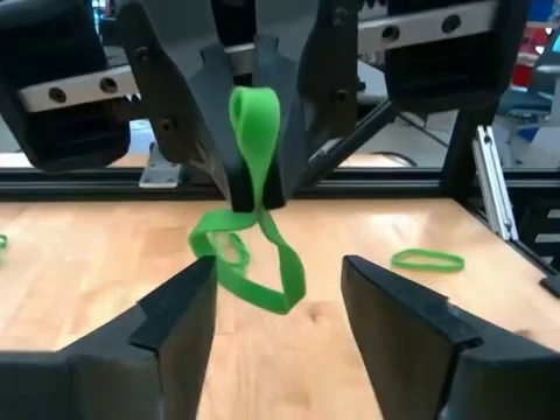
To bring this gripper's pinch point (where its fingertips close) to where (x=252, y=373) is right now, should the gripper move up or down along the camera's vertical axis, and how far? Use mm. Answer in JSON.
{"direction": "down", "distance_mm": 99}

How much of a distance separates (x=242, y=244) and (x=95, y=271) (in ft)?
0.499

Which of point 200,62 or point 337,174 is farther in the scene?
point 337,174

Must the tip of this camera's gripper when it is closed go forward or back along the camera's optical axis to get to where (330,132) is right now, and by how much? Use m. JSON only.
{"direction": "forward", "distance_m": 0.028}

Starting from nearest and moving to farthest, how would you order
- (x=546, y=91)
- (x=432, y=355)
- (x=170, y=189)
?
(x=432, y=355) < (x=170, y=189) < (x=546, y=91)

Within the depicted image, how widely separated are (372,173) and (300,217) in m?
0.162

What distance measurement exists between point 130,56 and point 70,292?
283mm

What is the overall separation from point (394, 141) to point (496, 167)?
283.5 cm

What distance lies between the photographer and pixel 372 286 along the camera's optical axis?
88mm

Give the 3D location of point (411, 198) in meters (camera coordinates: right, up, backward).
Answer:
(0.183, 0.016, -0.551)

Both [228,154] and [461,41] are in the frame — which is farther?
[461,41]

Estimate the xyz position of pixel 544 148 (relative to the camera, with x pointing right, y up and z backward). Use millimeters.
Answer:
(1900, 442, -2897)

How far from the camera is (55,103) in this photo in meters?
0.134

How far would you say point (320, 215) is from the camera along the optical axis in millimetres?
490

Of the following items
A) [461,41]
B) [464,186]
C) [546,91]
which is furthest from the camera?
[546,91]

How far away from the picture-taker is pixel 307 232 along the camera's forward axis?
0.450 m

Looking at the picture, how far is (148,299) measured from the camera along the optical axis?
2.88 inches

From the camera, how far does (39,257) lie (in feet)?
1.200

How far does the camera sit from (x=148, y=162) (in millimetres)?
534

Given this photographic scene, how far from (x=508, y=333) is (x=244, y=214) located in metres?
0.056

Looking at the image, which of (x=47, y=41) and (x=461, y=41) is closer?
(x=47, y=41)

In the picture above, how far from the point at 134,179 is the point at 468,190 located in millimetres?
463

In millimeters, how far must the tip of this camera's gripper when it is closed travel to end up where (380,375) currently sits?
37

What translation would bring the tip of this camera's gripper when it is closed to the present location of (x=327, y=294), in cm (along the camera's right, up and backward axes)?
(4.3, -5.9, -24.7)

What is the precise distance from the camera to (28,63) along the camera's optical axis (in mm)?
128

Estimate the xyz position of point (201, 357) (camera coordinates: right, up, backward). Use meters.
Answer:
(-0.018, -0.034, -0.085)

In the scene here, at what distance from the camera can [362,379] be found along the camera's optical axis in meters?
0.277
